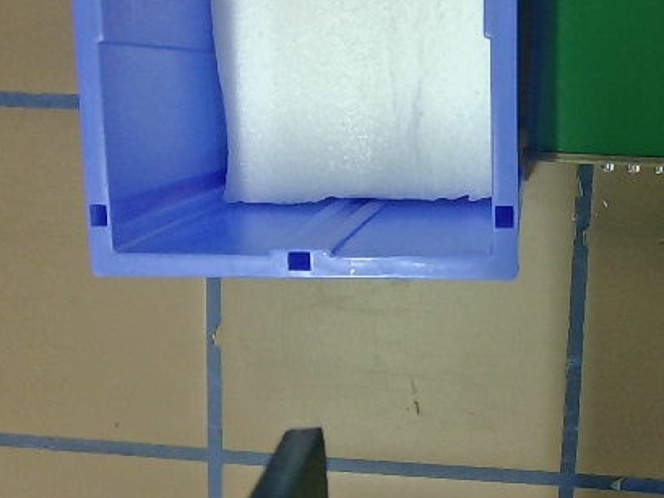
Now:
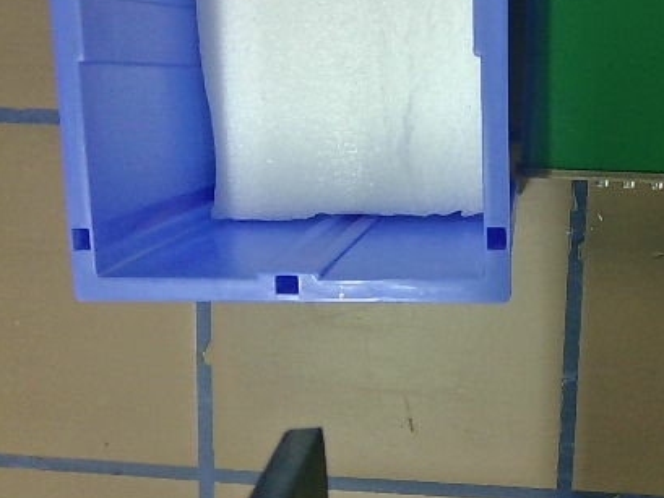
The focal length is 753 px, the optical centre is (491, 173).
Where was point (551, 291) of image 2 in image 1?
[556, 276]
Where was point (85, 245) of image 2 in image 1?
[102, 221]
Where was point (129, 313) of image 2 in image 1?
[140, 296]
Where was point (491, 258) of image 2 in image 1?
[499, 236]
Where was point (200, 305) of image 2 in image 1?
[211, 284]
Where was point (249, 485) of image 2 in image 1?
[256, 468]
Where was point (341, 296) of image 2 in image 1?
[352, 272]
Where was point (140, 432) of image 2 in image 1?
[150, 413]
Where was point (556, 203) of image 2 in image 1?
[561, 189]
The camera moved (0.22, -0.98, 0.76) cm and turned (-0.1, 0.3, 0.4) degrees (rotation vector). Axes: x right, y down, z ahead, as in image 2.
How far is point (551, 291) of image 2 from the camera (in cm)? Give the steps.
Match in image 1: (556, 276)
Lens distortion: small
Corrected for the turn = (556, 276) rotated by (0.1, -0.3, -0.4) degrees = (553, 274)
Parallax in y = 274 − 291 = -17 px
Pixels from centre = 274 − 173 = 101 px
Depth = (focal length × move down − pixels from centre × move ahead) ÷ parallax = (753 × (-0.98) − 101 × 0.76) ÷ (-17) = (-737.94 − 76.76) ÷ (-17) = -814.7 ÷ (-17) = 47.9 cm
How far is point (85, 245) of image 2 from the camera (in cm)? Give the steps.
Match in image 1: (102, 221)
Lens distortion: small
Corrected for the turn = (102, 221) rotated by (0.1, -0.3, -0.4) degrees = (97, 223)
Parallax in y = 223 − 245 = -22 px
Pixels from centre = 223 − 173 = 50 px
Depth = (focal length × move down − pixels from centre × move ahead) ÷ parallax = (753 × (-0.98) − 50 × 0.76) ÷ (-22) = (-737.94 − 38) ÷ (-22) = -775.94 ÷ (-22) = 35.3 cm
